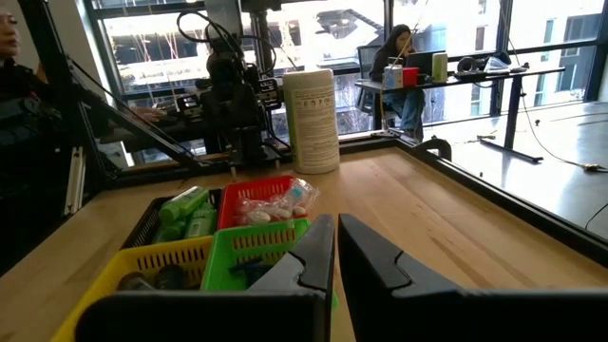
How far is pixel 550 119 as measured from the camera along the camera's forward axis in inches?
154.19

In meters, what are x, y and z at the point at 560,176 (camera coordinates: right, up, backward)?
(2.013, -0.041, -2.441)

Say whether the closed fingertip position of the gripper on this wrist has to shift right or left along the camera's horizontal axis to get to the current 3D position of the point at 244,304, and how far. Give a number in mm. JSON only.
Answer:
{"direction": "left", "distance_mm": 18}

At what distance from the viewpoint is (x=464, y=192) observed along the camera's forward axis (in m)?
0.519

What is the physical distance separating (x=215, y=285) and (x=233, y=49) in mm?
443

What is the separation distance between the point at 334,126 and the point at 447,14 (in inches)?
142.21

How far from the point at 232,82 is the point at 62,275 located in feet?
1.284

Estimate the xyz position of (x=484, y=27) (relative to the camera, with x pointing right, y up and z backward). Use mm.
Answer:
(2048, 1691, -3567)

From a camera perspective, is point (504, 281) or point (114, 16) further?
point (114, 16)

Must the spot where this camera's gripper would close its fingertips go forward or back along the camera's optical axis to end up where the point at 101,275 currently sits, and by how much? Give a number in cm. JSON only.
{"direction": "forward", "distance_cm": 19.2}

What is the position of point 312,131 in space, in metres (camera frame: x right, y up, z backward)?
(0.003, 0.081, -0.633)

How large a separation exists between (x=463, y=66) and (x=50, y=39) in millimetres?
2866

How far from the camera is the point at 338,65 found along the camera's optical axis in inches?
139.84

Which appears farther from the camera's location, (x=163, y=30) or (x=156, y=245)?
(x=163, y=30)

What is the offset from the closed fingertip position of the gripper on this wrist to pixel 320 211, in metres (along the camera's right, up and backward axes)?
(0.006, -0.048, -0.397)

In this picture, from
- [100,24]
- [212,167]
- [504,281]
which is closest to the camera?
[504,281]

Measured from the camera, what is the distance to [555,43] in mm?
3800

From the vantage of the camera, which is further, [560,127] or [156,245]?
[560,127]

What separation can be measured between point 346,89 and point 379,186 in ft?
10.507

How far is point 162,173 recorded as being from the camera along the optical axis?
28.09 inches

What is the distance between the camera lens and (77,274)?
39.9 cm

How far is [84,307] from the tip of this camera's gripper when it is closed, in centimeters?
28.7

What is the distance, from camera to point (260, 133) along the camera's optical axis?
73.3cm

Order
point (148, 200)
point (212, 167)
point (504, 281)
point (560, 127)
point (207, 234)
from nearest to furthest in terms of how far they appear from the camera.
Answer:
point (504, 281) → point (207, 234) → point (148, 200) → point (212, 167) → point (560, 127)

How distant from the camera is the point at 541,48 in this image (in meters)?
3.797

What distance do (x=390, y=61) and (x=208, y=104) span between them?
8.662 feet

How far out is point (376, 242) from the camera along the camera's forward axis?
0.079m
